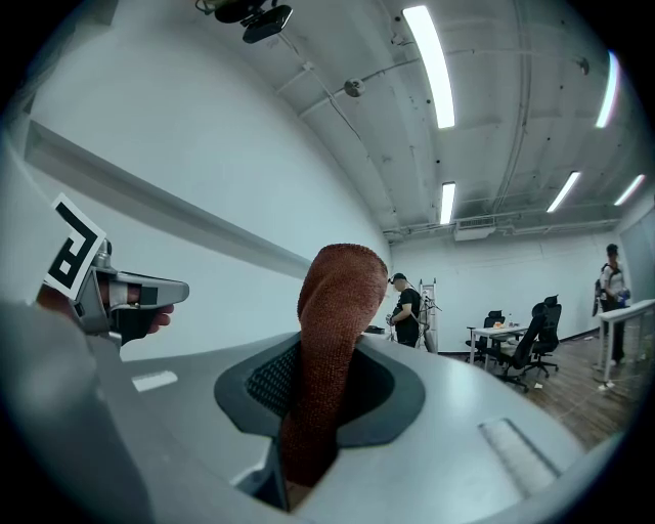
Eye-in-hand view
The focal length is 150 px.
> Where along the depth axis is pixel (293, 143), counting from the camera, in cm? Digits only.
133.7
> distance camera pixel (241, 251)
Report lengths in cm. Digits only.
97.6
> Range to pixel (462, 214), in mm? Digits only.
2967
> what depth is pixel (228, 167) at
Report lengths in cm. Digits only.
80.4
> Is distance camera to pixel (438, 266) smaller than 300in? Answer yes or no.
yes
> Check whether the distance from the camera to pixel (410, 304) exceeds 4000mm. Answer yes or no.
no
